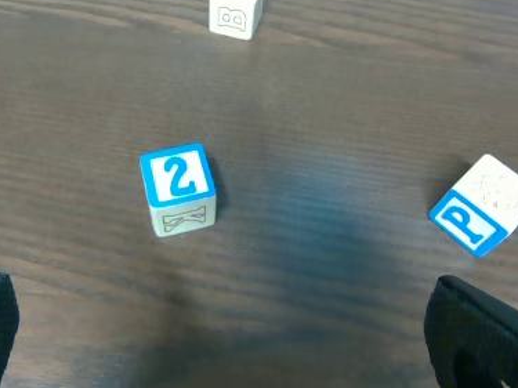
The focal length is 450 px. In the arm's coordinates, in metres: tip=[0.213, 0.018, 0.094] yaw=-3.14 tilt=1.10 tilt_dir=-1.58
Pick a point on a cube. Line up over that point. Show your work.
Cube: at (488, 202)
Spot straight below the gripper: (206, 383)
Error right in the image ≈ 0.124 m
Error up in the image ≈ 0.069 m
Image right, in the arm's axes = (cos(yaw), sin(yaw)) = (cos(-3.14), sin(-3.14)) = (-1.000, -0.002)
Image up, in the arm's axes = (-sin(yaw), cos(yaw)) = (0.002, -1.000)
Move = error right · image right + error up · image up = 0.124 · (-1.000, -0.002) + 0.069 · (0.002, -1.000) = (-0.124, -0.069) m
Target = tip + move = (0.213, 0.018) + (-0.124, -0.069) = (0.089, -0.051) m
Length of the move = √((-0.124)² + (-0.069)²) = 0.142 m
Already lined up (within 0.02 m)? 0.142 ≥ 0.02, so no
